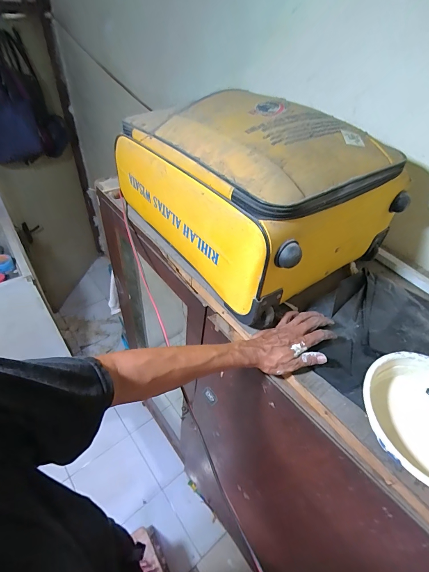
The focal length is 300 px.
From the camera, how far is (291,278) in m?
0.503

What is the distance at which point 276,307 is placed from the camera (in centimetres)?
54.7

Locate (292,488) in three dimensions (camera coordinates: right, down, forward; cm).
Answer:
(17.8, 46.5, 67.8)

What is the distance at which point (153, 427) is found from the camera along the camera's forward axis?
181.0cm

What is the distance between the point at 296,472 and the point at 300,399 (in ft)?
0.713

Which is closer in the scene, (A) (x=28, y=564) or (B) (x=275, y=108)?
(A) (x=28, y=564)

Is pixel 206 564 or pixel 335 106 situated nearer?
pixel 335 106

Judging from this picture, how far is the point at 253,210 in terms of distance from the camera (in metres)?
0.428

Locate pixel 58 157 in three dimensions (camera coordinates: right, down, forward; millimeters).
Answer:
(-921, -759, 1748)

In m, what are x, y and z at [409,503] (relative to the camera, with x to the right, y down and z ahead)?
(0.272, 0.303, 0.412)

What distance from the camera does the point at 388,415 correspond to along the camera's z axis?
468 mm

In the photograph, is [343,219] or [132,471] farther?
[132,471]

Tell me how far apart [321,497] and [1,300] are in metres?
1.321

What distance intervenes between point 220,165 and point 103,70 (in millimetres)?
1343

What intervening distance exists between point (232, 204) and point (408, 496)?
487mm

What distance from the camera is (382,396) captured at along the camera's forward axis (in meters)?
0.481

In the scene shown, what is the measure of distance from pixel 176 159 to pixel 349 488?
0.645 m

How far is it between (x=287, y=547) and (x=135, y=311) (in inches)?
38.03

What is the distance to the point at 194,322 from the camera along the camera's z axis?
0.721 m

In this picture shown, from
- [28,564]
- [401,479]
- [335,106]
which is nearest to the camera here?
[28,564]

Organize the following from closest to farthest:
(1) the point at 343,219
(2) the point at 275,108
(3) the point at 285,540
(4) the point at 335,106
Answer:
(1) the point at 343,219 < (2) the point at 275,108 < (4) the point at 335,106 < (3) the point at 285,540

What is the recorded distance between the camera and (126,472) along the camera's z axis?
5.622 ft

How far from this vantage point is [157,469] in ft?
5.647
